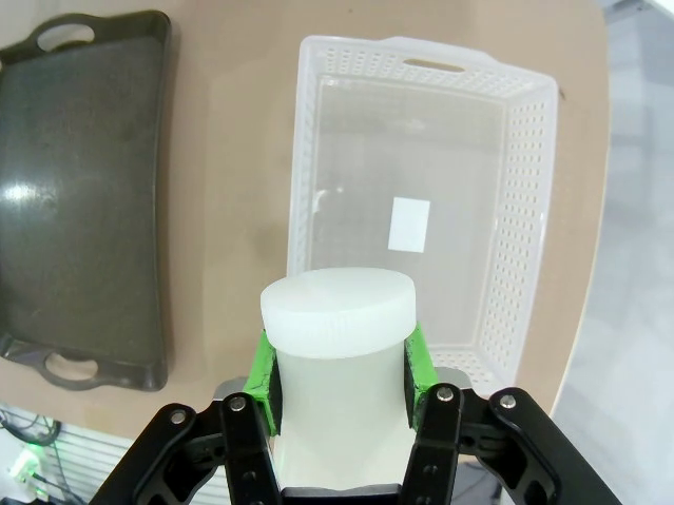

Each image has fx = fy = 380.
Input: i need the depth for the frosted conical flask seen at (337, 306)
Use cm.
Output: approx. 12.4 cm
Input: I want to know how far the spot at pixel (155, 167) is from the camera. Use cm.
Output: approx. 33.1 cm
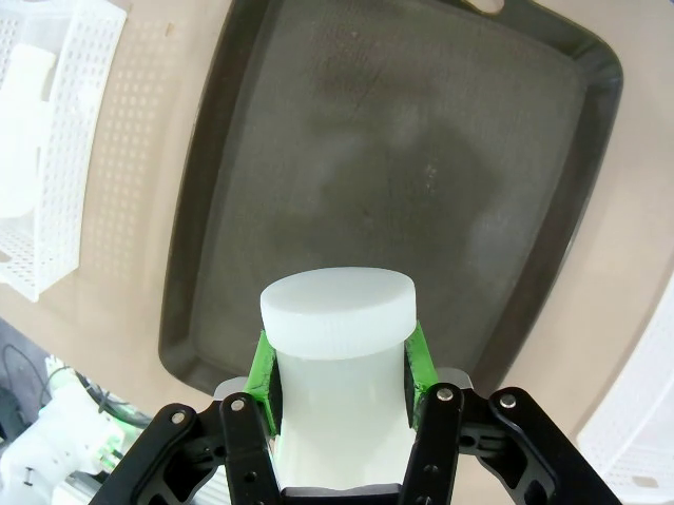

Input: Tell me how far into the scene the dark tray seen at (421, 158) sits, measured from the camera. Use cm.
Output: approx. 26.6 cm
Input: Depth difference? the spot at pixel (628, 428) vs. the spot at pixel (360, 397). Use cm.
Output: approx. 10.7 cm
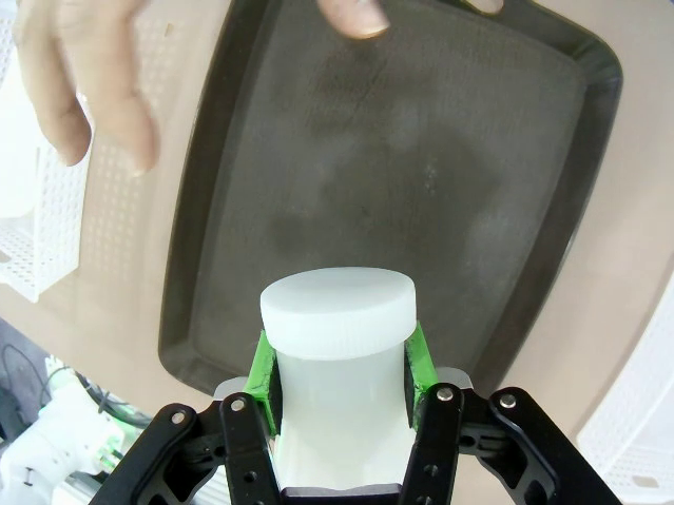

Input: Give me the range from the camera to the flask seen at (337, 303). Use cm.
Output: approx. 12.5 cm
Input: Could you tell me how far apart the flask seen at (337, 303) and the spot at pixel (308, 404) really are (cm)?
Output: approx. 3.7 cm
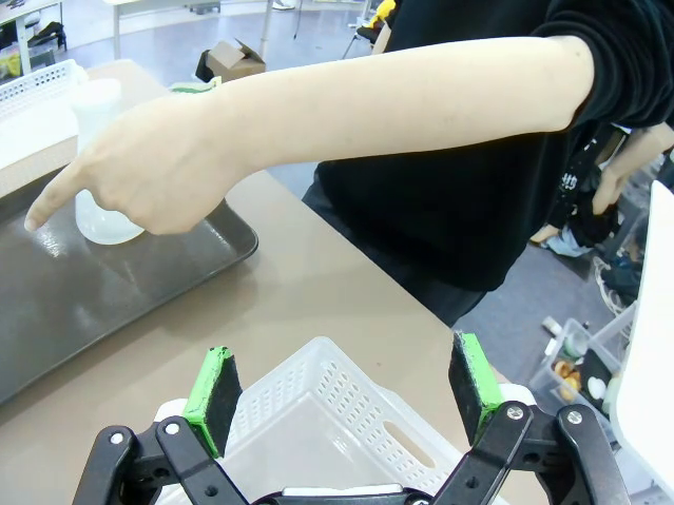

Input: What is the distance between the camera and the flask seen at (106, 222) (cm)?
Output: approx. 35.9 cm
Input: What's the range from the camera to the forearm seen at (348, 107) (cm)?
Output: approx. 21.7 cm
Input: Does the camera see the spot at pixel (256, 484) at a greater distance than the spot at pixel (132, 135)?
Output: yep
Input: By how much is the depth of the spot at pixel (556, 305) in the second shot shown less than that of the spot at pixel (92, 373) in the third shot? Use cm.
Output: 10.9 cm
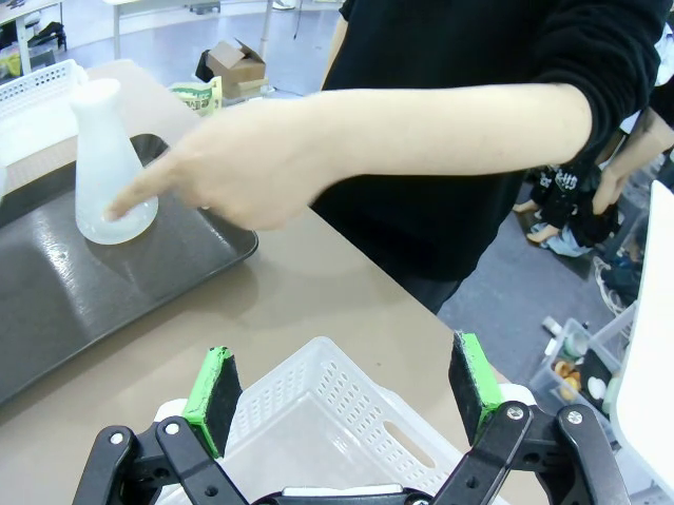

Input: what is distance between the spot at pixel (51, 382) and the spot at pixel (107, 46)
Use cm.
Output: approx. 379.9 cm
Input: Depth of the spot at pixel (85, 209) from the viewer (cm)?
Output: approx. 34.4 cm
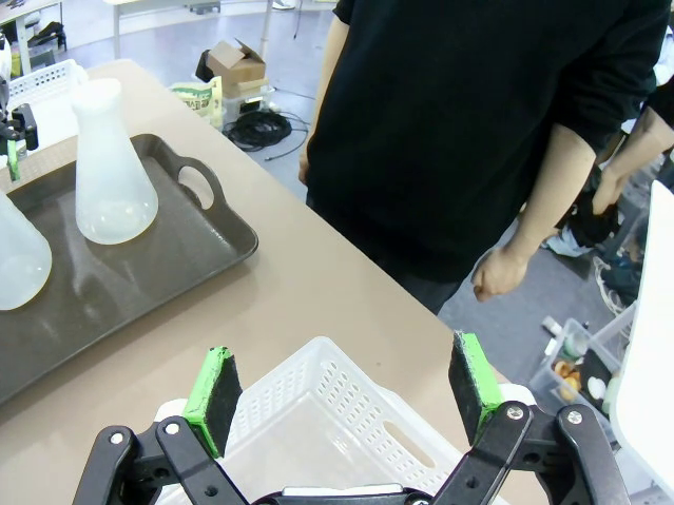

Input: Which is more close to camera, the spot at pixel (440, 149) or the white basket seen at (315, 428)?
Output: the white basket seen at (315, 428)
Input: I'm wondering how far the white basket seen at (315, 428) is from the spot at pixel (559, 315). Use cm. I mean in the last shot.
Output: approx. 168.8 cm
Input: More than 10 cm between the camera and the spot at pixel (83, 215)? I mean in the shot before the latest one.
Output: yep
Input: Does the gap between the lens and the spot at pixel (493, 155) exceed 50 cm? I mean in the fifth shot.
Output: nope
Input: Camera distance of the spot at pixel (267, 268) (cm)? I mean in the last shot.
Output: approx. 41.3 cm
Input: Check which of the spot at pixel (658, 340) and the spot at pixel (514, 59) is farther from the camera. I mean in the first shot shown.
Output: the spot at pixel (658, 340)
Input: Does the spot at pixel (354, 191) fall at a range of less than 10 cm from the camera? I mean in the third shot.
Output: nope
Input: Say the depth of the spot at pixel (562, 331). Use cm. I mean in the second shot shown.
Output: approx. 28.5 cm
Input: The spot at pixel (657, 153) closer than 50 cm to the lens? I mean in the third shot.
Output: yep
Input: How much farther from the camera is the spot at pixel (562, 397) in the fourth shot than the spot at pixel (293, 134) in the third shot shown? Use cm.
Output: 93.2 cm
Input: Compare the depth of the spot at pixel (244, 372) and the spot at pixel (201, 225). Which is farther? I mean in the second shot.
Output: the spot at pixel (244, 372)
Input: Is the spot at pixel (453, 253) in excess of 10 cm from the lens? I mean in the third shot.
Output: yep
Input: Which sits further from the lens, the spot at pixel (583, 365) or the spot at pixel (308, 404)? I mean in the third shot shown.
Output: the spot at pixel (583, 365)
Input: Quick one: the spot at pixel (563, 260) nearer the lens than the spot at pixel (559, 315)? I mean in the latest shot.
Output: nope
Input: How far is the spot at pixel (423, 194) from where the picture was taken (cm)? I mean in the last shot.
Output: approx. 47.5 cm
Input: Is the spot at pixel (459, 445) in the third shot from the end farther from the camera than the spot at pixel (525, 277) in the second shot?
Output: yep
